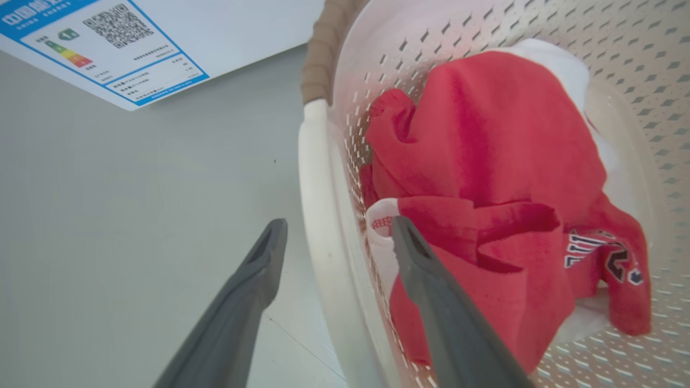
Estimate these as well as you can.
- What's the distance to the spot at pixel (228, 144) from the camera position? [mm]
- 234 mm.
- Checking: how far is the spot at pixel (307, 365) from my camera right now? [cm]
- 20.5 cm.
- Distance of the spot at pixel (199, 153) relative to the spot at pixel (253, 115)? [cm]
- 6.1 cm.
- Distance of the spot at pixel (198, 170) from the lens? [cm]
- 23.5 cm.
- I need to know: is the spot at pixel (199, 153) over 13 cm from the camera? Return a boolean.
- True
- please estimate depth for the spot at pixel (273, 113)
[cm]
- 22.8 cm.
